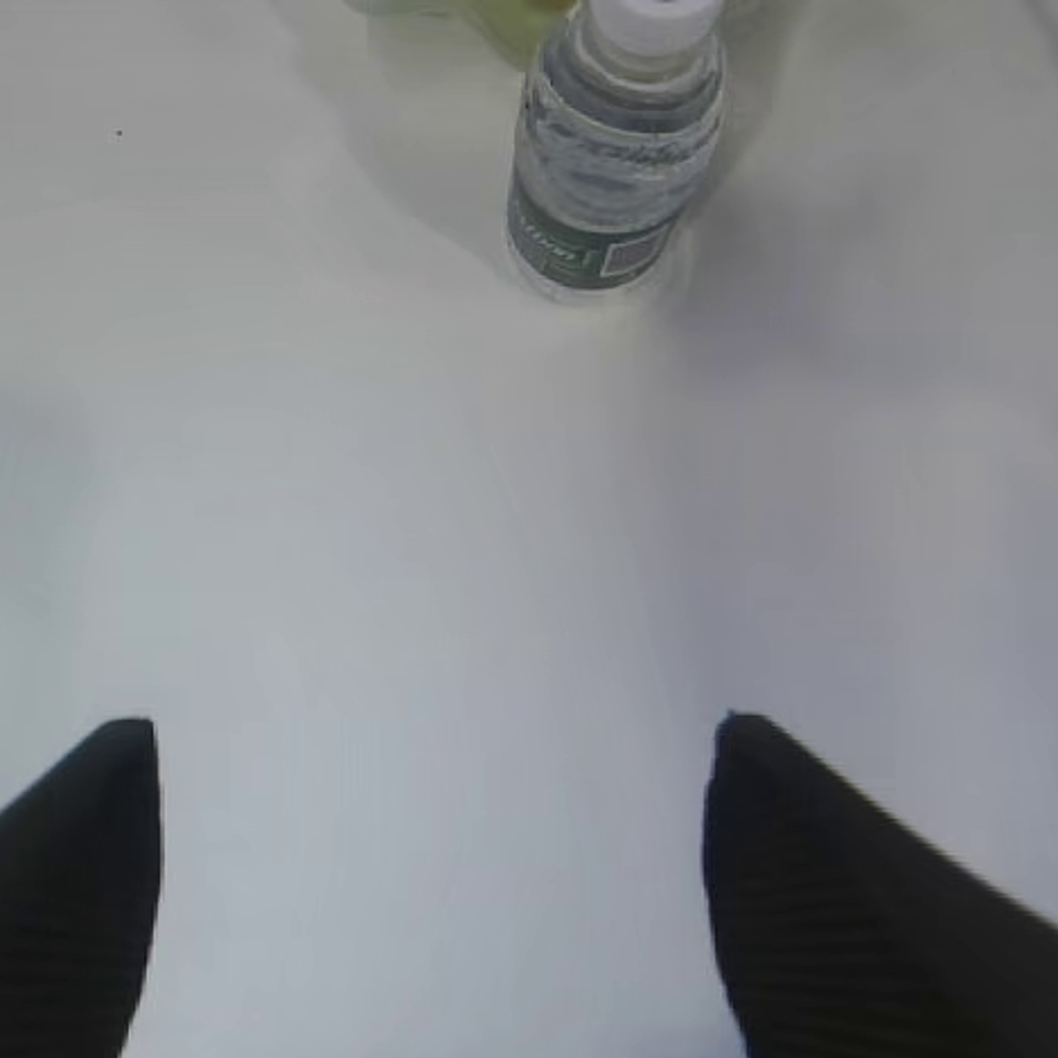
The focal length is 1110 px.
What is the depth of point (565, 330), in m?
0.42
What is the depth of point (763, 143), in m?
0.43
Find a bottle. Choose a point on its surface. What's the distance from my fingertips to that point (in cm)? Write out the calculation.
Where the fingertips would meet: at (432, 797), depth ≈ 12.0 cm
Bottle: at (619, 125), depth ≈ 29.4 cm
Forward = object depth - fingertip depth = 29.4 - 12.0 = 17.4 cm
Right of the fingertips ≈ 5.3 cm
Down from the fingertips ≈ -13.2 cm
Total distance = √(forward² + right² + down²) = √(17.4² + 5.3² + (-13.2)²) = 22.5 cm
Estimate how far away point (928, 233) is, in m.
0.42
